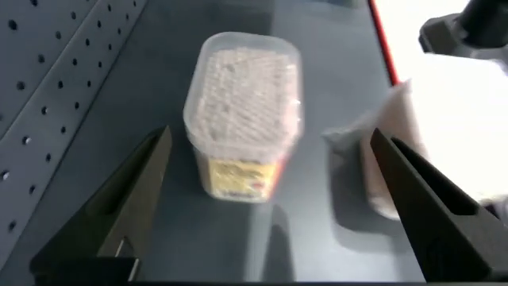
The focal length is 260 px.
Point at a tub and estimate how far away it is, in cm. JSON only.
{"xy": [243, 111], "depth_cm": 13.9}
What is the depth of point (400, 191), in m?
0.099
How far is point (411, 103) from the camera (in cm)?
15.7
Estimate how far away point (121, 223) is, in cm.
7.9
